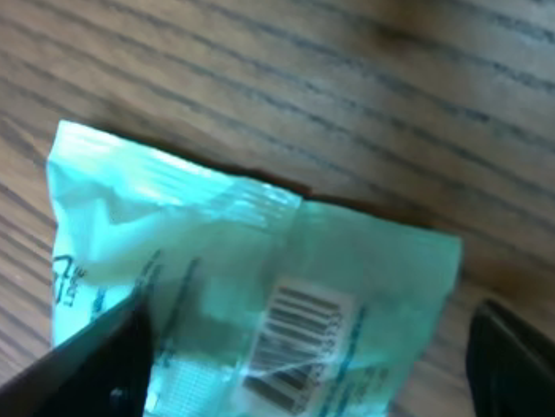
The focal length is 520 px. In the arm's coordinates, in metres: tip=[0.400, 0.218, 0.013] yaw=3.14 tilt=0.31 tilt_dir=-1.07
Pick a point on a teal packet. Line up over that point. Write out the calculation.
Teal packet: pixel (297, 289)
Spot straight below the gripper: (307, 323)
Gap right in the picture ≈ -0.002 m
Gap up in the picture ≈ 0.005 m
Picture right, in the arm's axes = (cos(yaw), sin(yaw)) = (cos(3.14), sin(3.14)) = (-1.000, 0.002)
Picture up, in the arm's axes = (-sin(yaw), cos(yaw)) = (-0.002, -1.000)
Move = gap right * picture right + gap up * picture up = -0.002 * (-1.000, 0.002) + 0.005 * (-0.002, -1.000) = (0.002, -0.005) m
New position = tip + move = (0.400, 0.218) + (0.002, -0.005) = (0.402, 0.213) m
Distance to move = sqrt(0.002^2 + (-0.005)^2) = 0.005 m
Lined up before moving (within 0.02 m)? 0.005 < 0.02, so yes
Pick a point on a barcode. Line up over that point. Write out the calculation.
Barcode: pixel (297, 348)
Spot straight below the gripper: (307, 323)
Gap right in the picture ≈ -0.001 m
Gap up in the picture ≈ -0.005 m
Picture right, in the arm's axes = (cos(yaw), sin(yaw)) = (cos(3.14), sin(3.14)) = (-1.000, 0.002)
Picture up, in the arm's axes = (-sin(yaw), cos(yaw)) = (-0.002, -1.000)
Move = gap right * picture right + gap up * picture up = -0.001 * (-1.000, 0.002) + (-0.005) * (-0.002, -1.000) = (0.001, 0.005) m
New position = tip + move = (0.400, 0.218) + (0.001, 0.005) = (0.401, 0.223) m
Distance to move = sqrt(0.001^2 + 0.005^2) = 0.005 m
Lined up before moving (within 0.02 m)? 0.005 < 0.02, so yes
